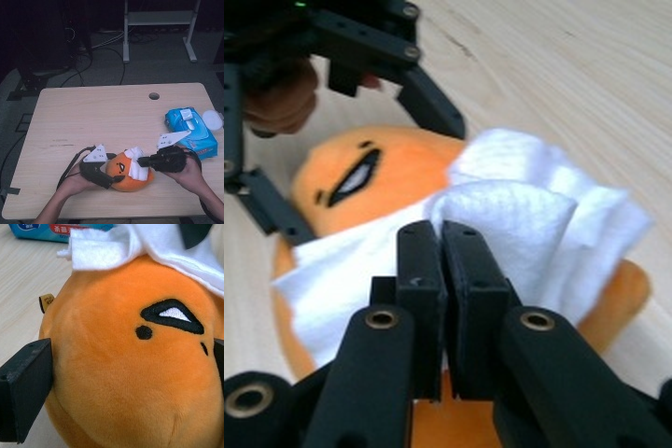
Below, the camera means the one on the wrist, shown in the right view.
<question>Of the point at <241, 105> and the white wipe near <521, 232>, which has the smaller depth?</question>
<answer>the white wipe near <521, 232></answer>
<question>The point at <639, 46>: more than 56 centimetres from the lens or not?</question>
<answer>nope</answer>
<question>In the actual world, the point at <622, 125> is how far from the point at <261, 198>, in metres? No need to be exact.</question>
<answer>approximately 0.24 metres</answer>
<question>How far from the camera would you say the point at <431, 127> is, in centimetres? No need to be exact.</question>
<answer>approximately 19 centimetres</answer>
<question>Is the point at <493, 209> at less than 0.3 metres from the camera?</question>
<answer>yep</answer>
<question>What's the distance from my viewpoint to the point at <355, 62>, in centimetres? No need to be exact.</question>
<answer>approximately 18 centimetres</answer>
